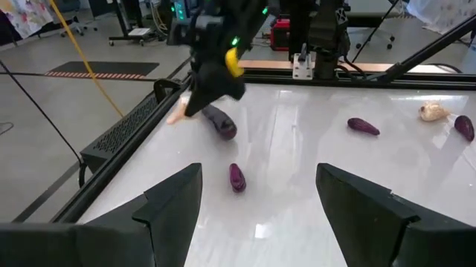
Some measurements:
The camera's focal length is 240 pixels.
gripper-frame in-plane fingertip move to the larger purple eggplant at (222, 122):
4.5 centimetres to the left, 7.5 centimetres down
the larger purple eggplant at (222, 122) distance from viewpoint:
45.7 centimetres
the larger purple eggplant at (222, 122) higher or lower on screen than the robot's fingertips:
higher
